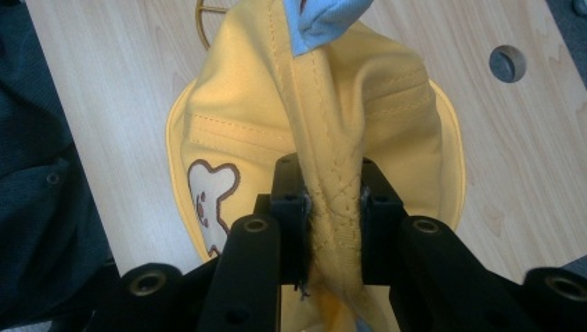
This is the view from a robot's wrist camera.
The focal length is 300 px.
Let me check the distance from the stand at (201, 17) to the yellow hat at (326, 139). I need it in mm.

Just about 335 millimetres.

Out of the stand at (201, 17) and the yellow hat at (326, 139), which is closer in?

Closer: the yellow hat

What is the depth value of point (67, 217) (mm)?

Close to 353 millimetres.

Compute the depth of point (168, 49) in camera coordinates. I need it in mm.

Somewhere near 344 millimetres.

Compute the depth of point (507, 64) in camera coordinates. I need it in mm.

Somewhere near 381 millimetres.

